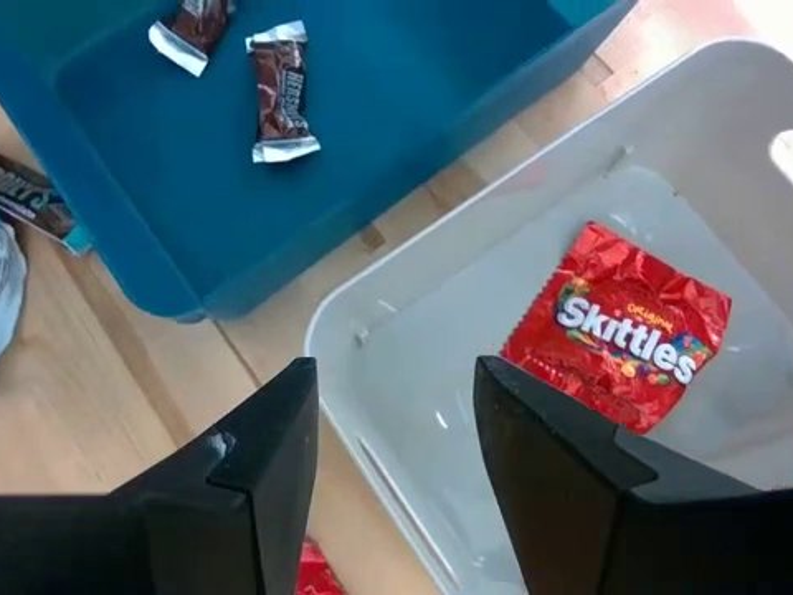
Is the dark brown candy located at 286,141 inside a full-height crop that spans from the image's left edge to the gripper? -> Yes.
Would moving the red candy packet located at 620,329 rightward in the camera view bring it horizontally closer to the dark brown candy located at 286,141? -> No.
